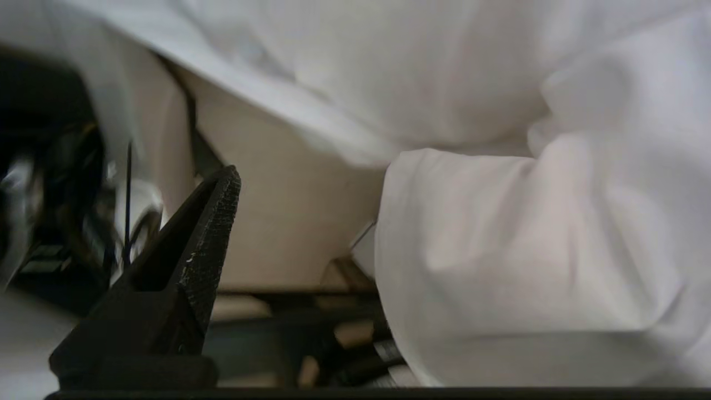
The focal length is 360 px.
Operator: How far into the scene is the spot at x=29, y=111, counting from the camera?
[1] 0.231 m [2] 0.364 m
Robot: 2
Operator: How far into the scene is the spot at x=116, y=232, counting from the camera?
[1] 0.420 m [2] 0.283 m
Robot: 1
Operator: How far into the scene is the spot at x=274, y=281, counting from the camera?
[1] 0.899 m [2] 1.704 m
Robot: 1
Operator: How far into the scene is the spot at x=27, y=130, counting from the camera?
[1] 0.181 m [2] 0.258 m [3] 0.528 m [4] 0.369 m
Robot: 4
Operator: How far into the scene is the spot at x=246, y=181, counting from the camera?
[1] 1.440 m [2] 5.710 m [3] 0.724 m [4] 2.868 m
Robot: 3
